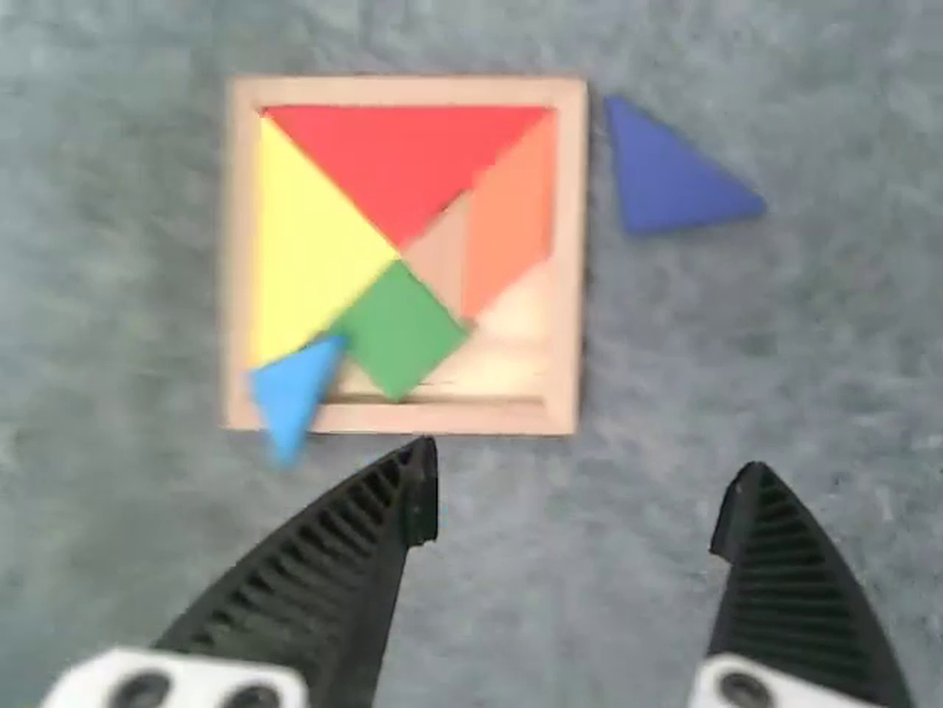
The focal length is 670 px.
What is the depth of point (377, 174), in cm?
24.9
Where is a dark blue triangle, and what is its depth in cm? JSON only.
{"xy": [663, 177], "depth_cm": 23.0}
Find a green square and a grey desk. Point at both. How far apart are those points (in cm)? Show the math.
Green square: at (400, 332), depth: about 24.6 cm
Grey desk: at (766, 339), depth: about 23.6 cm
Gap in the image plane: about 13.0 cm
Depth gap = 24.6 - 23.6 = 1.0 cm
Total distance = sqrt(gap in the image plane^2 + depth gap^2) = sqrt(13.0^2 + 1.0^2) = 13.0 cm
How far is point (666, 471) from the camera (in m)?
0.241
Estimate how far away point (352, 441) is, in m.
0.250
